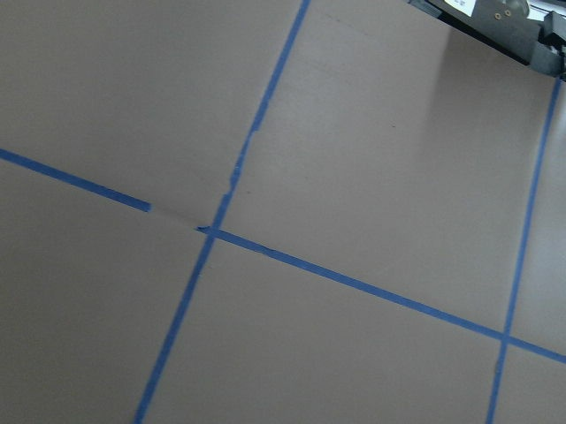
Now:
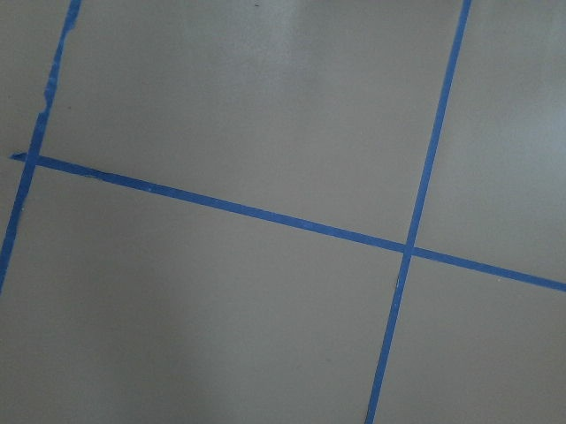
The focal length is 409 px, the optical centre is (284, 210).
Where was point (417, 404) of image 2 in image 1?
out of view
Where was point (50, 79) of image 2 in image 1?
[236, 167]
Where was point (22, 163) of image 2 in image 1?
[204, 235]
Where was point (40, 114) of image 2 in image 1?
[224, 195]
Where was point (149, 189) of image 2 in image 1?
[303, 267]
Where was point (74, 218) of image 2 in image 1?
[242, 287]
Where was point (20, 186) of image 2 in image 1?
[201, 255]
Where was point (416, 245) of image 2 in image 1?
[511, 334]
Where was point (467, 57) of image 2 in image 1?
[544, 182]
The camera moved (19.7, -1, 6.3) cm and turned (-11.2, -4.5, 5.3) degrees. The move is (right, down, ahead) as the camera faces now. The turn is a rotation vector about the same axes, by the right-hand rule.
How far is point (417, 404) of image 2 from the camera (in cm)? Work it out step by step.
Same point in image 1: out of view, so can't triangulate
Estimated depth: about 46.5 cm
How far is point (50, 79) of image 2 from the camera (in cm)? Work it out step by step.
Same point in image 1: (236, 167)
Lens distortion: small
Corrected for the turn = (236, 167) rotated by (11.2, 4.5, -5.3) degrees = (259, 87)
Shift in x = 259 - 50 = 209 px
Pixels from centre = 259 - 284 = -25 px
Depth = (focal length * move right - pixels from centre * move ahead) / shift = (409 * 19.7 - (-25) * 6.3) / 209 = (8057.3 - (-157.5)) / 209 = 8214.8 / 209 = 39.3 cm
